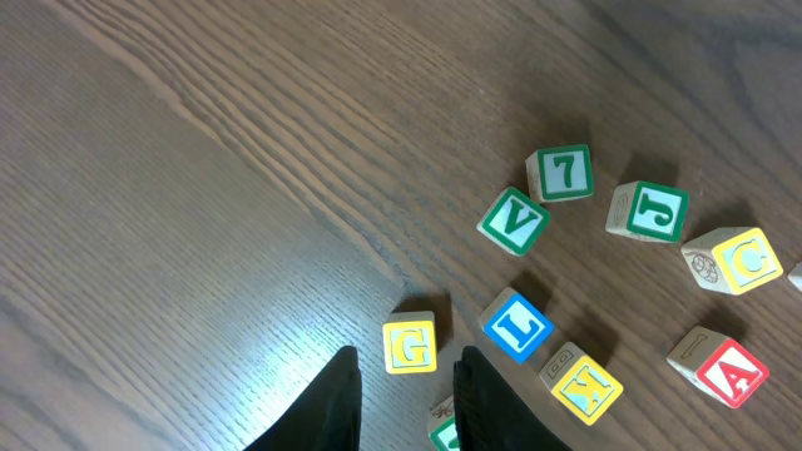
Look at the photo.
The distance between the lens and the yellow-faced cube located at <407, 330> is nine inches.
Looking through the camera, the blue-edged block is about nine inches away.
